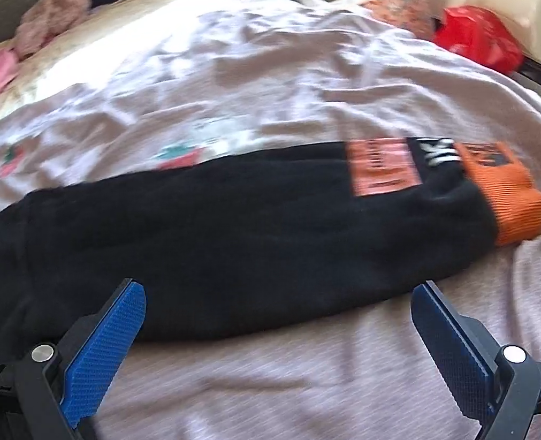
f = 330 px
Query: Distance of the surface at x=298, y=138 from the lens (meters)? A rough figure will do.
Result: about 0.24 metres
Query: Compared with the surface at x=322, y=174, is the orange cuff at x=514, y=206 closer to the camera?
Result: yes
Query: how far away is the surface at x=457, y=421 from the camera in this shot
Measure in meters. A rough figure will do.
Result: about 0.11 metres
